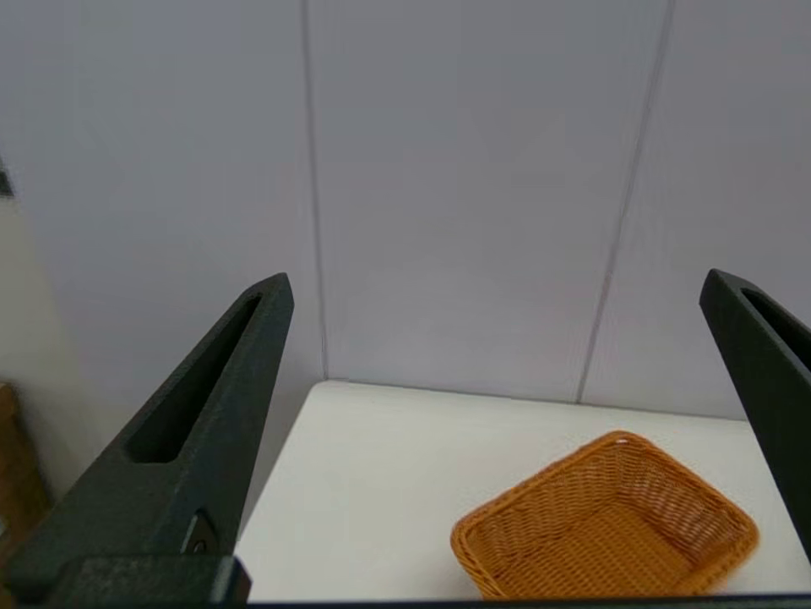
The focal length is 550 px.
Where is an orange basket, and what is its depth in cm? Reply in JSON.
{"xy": [612, 527], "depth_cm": 65.1}
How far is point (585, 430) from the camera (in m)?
0.809
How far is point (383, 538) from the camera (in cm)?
62.5
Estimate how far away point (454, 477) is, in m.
0.710
